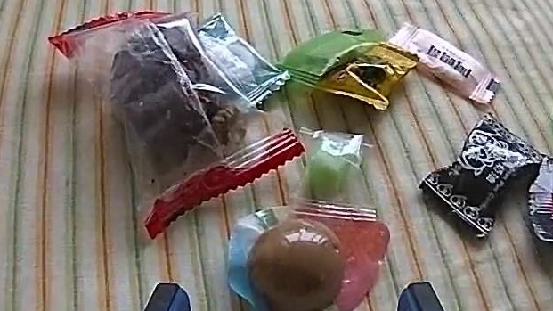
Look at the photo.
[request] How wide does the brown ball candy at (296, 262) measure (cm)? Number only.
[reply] 2.6
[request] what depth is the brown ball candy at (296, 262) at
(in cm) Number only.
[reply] 14.4
